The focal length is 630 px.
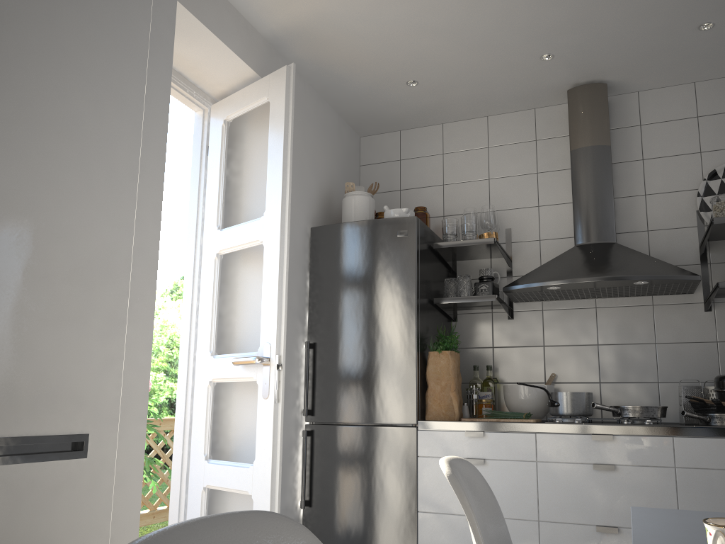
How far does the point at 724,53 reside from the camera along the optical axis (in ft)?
9.80

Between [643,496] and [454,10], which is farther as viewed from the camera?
[454,10]

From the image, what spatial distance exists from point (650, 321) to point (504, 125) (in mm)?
1356

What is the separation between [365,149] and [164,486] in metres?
6.94

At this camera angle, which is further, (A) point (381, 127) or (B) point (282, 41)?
(A) point (381, 127)

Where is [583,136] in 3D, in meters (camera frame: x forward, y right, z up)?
(3.20, 1.13, 0.82)

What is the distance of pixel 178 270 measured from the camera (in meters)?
12.0

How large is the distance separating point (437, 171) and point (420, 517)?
1969 millimetres

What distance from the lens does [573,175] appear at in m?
3.21

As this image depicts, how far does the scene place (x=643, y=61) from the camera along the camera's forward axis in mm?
3070

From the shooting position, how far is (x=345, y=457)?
9.57ft

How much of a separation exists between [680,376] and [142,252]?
105 inches

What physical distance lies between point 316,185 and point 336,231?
1.13ft

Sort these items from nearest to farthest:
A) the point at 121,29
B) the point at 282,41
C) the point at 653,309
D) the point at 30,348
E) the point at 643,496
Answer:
1. the point at 30,348
2. the point at 121,29
3. the point at 643,496
4. the point at 282,41
5. the point at 653,309

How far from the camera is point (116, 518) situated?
4.07 ft

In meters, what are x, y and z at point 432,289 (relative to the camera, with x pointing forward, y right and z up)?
(3.20, 0.36, 0.04)

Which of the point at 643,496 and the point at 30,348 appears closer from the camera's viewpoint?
the point at 30,348

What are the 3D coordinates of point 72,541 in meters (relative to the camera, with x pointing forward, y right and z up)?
(1.14, -0.53, -0.45)

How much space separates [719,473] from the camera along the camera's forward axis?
2363 millimetres

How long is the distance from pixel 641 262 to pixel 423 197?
1.32 metres

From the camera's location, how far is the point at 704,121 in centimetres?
320

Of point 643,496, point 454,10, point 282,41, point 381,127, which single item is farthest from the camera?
point 381,127

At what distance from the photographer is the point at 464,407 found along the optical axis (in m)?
3.14
